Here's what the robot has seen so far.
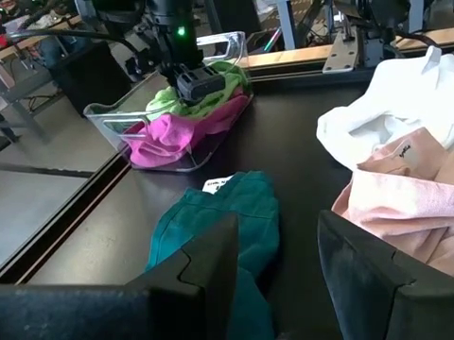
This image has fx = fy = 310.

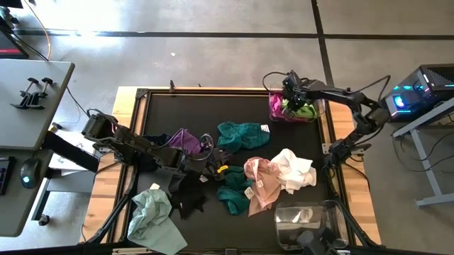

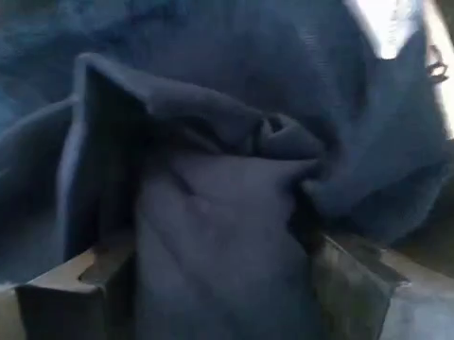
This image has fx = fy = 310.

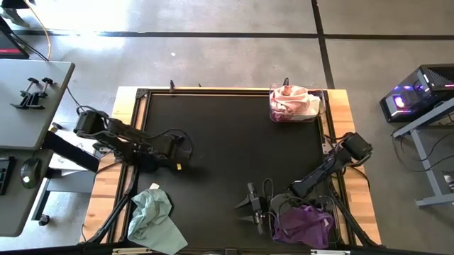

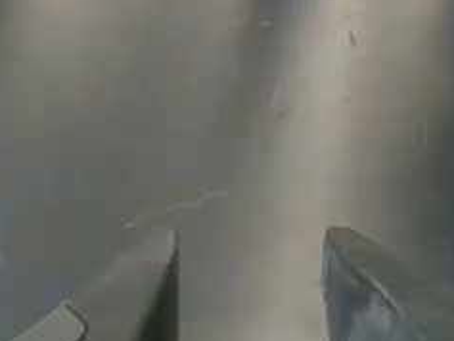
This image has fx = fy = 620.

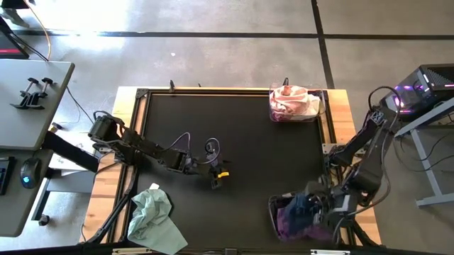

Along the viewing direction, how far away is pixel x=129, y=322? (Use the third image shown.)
72 millimeters
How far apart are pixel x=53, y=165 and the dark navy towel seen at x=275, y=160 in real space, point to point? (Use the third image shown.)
82 millimeters
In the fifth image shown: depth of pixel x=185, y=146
251 millimeters
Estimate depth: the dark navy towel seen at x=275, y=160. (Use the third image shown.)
86 millimeters
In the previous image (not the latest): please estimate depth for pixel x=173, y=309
93 millimeters
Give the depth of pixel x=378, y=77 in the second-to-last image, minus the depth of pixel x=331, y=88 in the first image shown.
-212 millimeters
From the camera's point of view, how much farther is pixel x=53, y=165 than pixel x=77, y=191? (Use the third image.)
32 millimeters
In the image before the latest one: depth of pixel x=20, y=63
281 millimeters
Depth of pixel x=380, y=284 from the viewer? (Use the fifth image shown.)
84 millimeters
